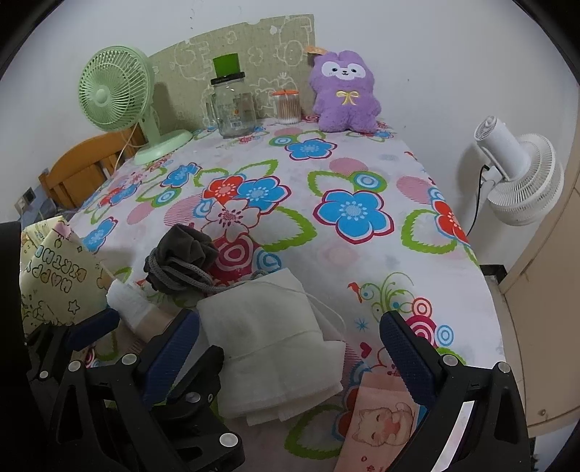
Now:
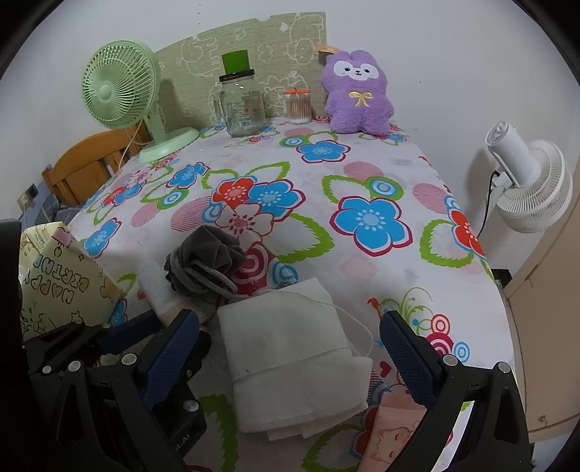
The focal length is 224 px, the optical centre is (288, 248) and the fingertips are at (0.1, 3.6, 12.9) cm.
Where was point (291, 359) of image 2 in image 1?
[265, 344]
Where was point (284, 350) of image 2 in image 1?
[258, 336]
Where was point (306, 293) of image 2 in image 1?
[278, 282]
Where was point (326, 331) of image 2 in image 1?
[297, 316]
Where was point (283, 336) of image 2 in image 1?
[257, 323]
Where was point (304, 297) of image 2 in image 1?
[276, 286]
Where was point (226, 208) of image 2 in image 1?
[216, 204]
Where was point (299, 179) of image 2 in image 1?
[287, 176]
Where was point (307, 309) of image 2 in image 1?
[279, 296]
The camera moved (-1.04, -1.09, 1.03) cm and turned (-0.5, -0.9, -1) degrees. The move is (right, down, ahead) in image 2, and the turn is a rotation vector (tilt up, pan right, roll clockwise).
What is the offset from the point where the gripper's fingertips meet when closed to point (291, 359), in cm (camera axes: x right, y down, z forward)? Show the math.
In image 1: (265, 344)
Lens distortion: too large to triangulate
Estimated depth ≈ 10.7 cm
Right of the camera ≈ 0.2 cm
Down from the camera ≈ 5.8 cm
From the fingertips = (right, down, depth) − fingertips = (0.2, 5.8, 10.7) − (0.1, 3.6, 12.9) = (0.1, 2.2, -2.2) cm
Between the fingers? maybe
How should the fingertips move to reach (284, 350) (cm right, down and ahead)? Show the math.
In image 1: (258, 336)
Lens distortion: too large to triangulate
Estimated depth ≈ 11.1 cm
Right of the camera ≈ -0.2 cm
Down from the camera ≈ 5.4 cm
From the fingertips = (right, down, depth) − fingertips = (-0.2, 5.4, 11.1) − (0.1, 3.6, 12.9) = (-0.3, 1.8, -1.8) cm
Between the fingers? maybe
